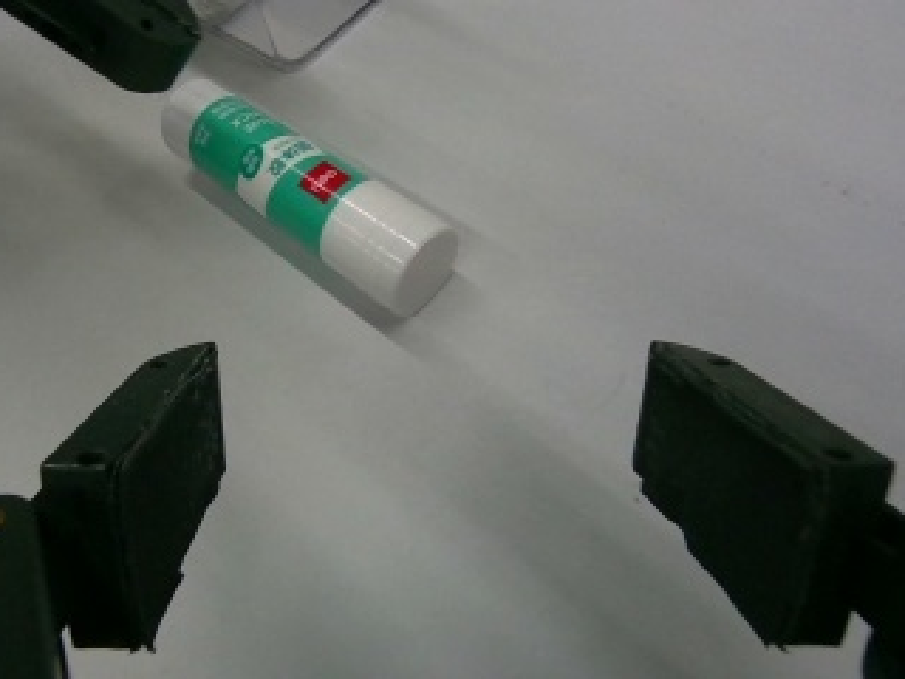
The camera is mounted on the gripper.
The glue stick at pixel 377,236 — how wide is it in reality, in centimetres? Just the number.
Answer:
2.3
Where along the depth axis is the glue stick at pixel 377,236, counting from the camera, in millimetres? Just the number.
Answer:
149
